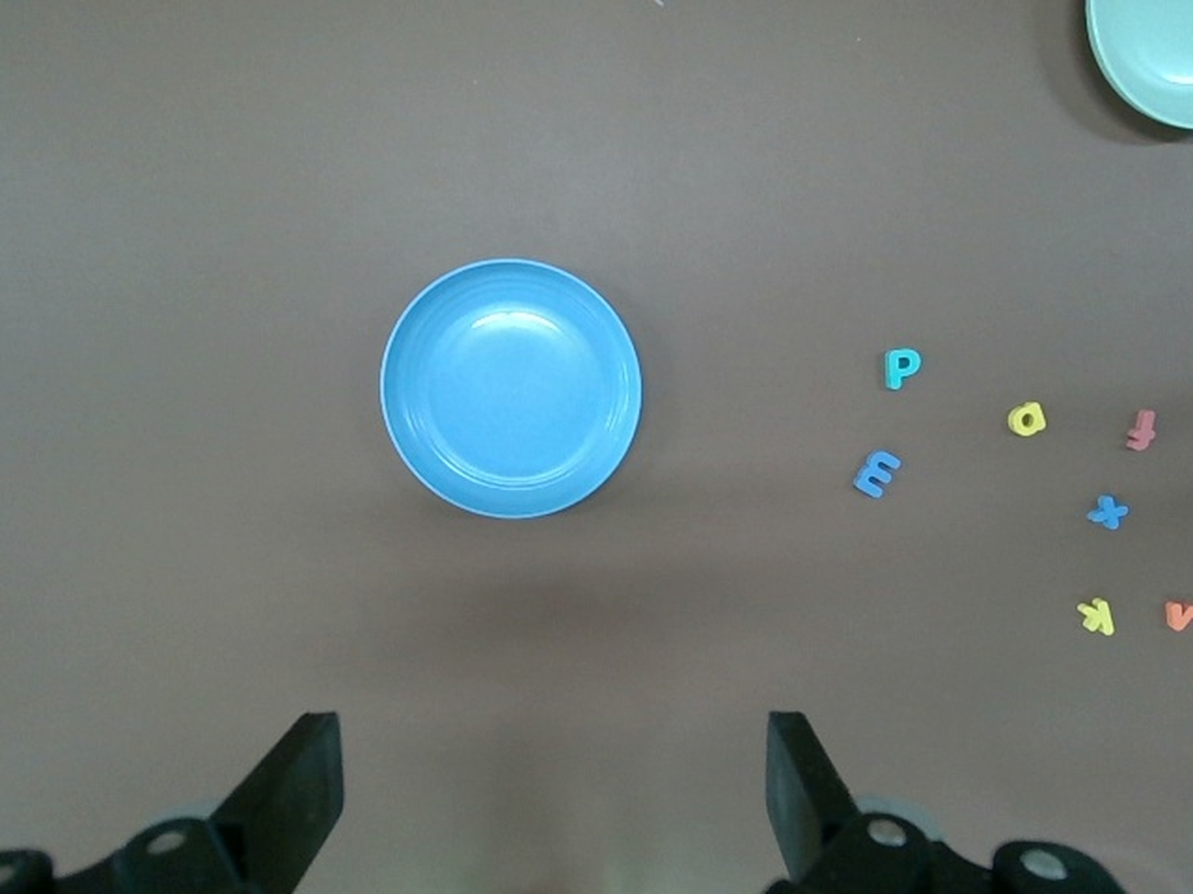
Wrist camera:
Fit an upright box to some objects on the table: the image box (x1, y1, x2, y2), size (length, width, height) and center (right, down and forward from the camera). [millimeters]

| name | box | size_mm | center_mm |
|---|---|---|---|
| blue plate | [380, 259, 641, 518] | [192, 192, 21] | [-65, -44, 564] |

